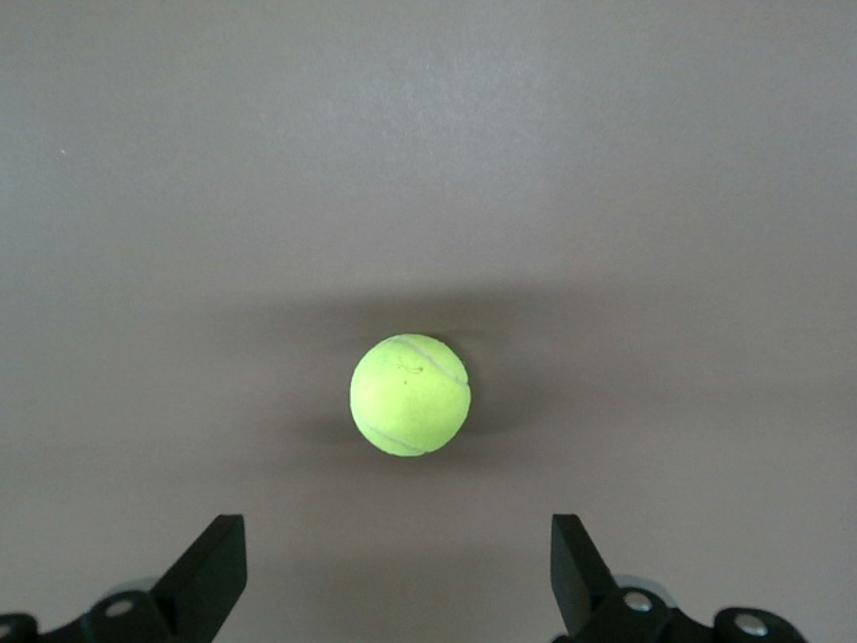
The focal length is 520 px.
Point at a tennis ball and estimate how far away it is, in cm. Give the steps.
Position in the image: (410, 397)
Endpoints: (411, 334), (411, 456)
Span in the image = 456 - 334 = 122 px
Actual span ≈ 6.5 cm
Depth = focal length · actual span / span in the image = 520 · 6.5 / 122 = 27.7 cm
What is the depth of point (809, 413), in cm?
32.1
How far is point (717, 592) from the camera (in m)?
0.352
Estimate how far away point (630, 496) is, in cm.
33.5
